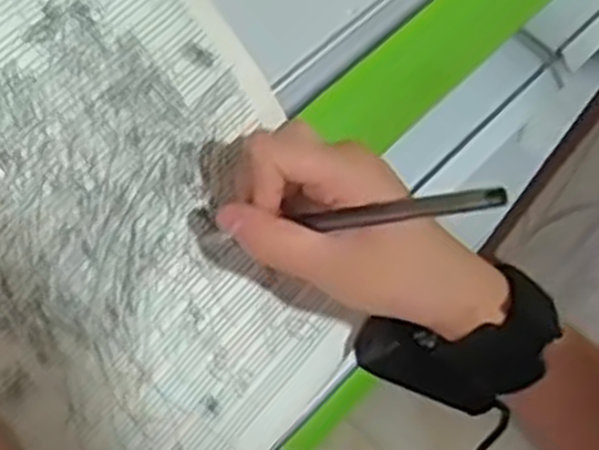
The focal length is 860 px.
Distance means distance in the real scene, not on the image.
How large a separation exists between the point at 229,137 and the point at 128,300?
0.288ft

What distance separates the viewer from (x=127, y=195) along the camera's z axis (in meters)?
0.370

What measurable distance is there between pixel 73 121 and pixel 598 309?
93.4 centimetres

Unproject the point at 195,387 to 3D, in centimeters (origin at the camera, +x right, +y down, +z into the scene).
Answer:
(-4.9, 7.5, 40.4)

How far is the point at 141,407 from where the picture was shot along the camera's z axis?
1.268ft

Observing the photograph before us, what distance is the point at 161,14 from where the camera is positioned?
368 mm

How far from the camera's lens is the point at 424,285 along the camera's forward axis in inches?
15.13

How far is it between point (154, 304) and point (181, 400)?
0.048 m

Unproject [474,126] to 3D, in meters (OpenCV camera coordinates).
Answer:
(0.203, -0.117, 1.040)

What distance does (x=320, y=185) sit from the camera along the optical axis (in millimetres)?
363

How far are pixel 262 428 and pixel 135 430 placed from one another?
0.226 feet

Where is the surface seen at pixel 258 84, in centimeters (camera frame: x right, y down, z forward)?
(-2.0, -6.6, 40.4)

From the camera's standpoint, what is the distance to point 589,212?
3.601ft

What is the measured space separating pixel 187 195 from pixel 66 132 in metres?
0.067

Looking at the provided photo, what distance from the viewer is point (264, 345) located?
42.7 centimetres

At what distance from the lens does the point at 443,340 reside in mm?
415

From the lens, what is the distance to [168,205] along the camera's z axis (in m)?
0.384
